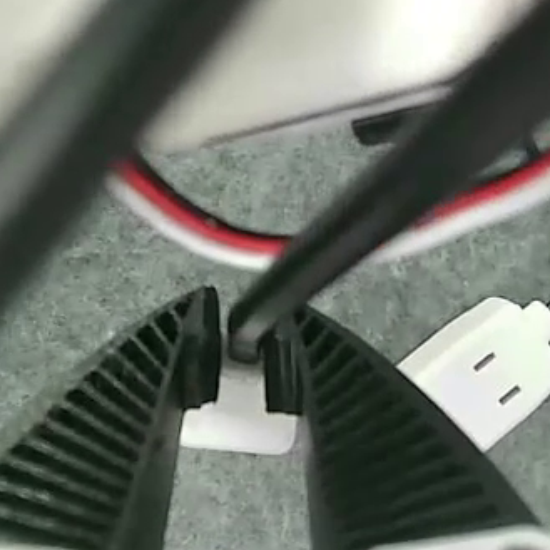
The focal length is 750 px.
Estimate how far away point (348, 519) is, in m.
0.085
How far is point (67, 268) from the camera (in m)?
0.223
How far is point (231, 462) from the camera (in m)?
0.225
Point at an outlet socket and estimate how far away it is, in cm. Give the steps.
Location: (483, 370)
Opposite edges: (457, 317), (534, 409)
Span in the image = √((534 - 457)² + (409 - 317)²) = 120 px
Actual span ≈ 3.3 cm
Distance = focal length · actual span / span in the image = 750 · 3.3 / 120 = 20.6 cm
